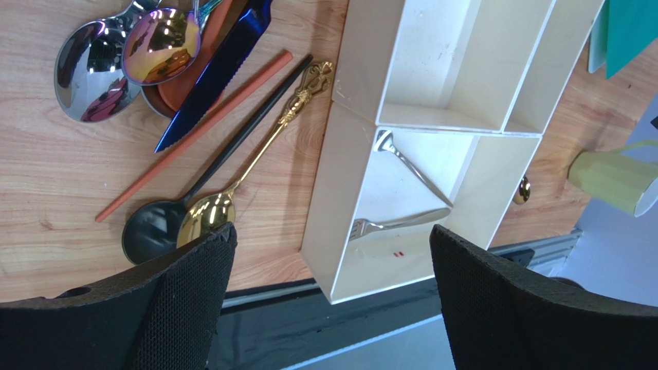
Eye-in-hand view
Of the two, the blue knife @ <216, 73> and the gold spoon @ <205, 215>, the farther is the gold spoon.
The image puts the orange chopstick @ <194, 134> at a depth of 9.7 in.
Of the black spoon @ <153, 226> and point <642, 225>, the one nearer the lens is the black spoon @ <153, 226>.
